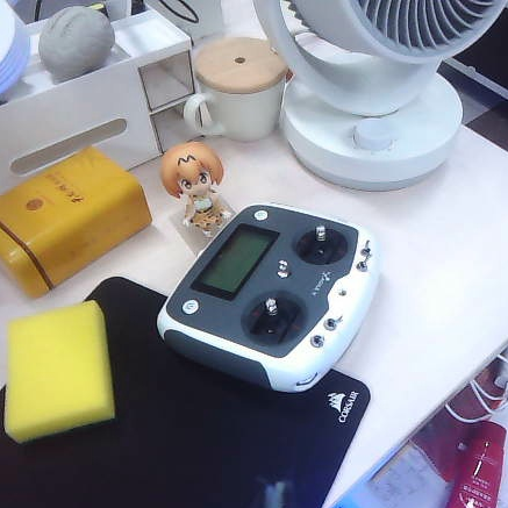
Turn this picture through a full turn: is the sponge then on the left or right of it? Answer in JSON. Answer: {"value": "left"}
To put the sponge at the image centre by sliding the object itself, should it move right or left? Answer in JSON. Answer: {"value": "right"}
